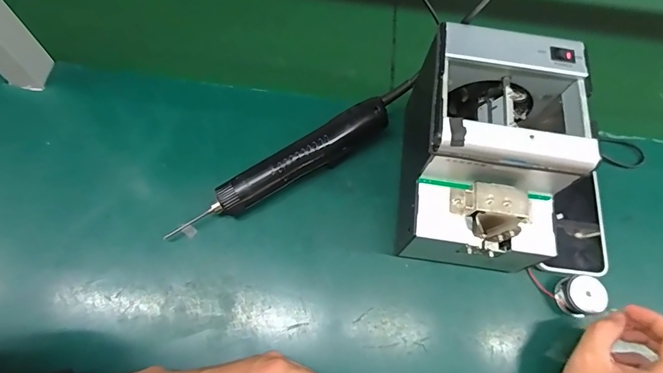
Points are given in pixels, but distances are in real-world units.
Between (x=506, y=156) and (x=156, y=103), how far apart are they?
0.385m

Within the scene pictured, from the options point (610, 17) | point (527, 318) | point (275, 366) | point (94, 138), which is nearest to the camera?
point (275, 366)

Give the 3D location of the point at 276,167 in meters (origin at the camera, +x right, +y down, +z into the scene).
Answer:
(-0.056, -0.020, 0.411)

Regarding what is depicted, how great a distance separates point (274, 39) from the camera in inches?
21.15

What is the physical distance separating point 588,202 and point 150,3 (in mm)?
617

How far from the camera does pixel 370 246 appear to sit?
42.1 cm

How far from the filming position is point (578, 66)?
34.1cm

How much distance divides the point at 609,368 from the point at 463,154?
8.25 inches

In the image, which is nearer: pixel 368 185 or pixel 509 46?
pixel 509 46

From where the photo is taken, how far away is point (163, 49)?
535mm

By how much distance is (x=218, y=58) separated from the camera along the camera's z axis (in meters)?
0.519

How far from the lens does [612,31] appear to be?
0.562 metres

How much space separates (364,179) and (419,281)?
124 mm

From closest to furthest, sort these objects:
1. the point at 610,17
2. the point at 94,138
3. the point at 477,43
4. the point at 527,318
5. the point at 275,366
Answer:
the point at 275,366 < the point at 477,43 < the point at 527,318 < the point at 94,138 < the point at 610,17

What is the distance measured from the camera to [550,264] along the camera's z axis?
41.7 cm

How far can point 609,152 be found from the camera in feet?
1.554

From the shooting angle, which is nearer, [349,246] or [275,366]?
[275,366]

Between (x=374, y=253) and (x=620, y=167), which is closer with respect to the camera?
(x=374, y=253)

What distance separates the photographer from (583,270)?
1.358 ft

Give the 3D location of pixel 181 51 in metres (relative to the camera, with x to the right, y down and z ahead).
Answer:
(-0.199, -0.179, 0.530)

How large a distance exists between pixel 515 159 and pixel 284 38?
0.353 m

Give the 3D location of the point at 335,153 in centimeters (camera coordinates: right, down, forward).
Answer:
(0.4, -3.5, 42.6)

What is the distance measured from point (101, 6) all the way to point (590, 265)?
0.682 metres
